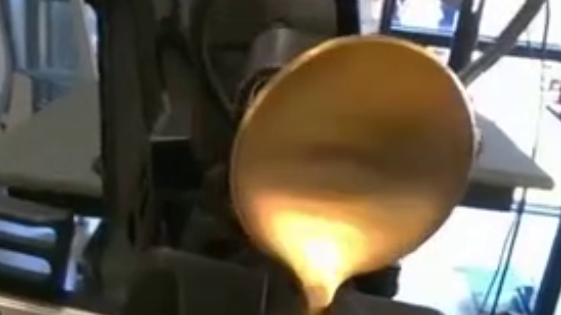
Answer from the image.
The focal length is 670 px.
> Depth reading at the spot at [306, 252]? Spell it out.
eleven centimetres
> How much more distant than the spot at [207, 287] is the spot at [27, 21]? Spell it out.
one hundred ninety-five centimetres
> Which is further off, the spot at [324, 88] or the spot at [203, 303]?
the spot at [203, 303]
